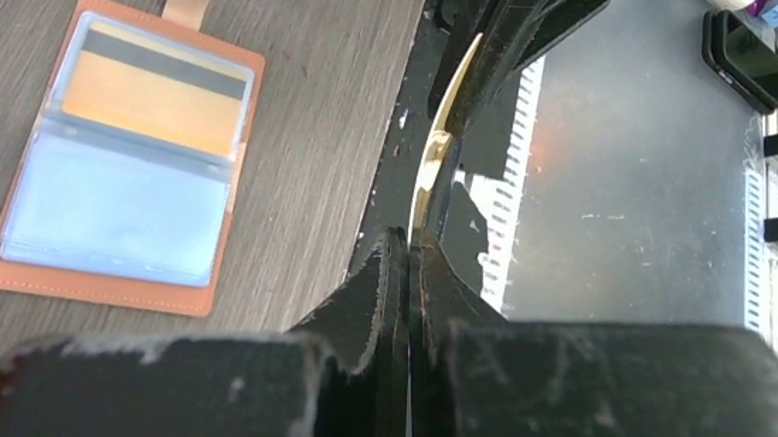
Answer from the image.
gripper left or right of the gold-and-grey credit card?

right

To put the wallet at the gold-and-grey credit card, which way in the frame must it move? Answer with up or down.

up

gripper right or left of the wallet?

right

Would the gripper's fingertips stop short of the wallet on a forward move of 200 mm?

No

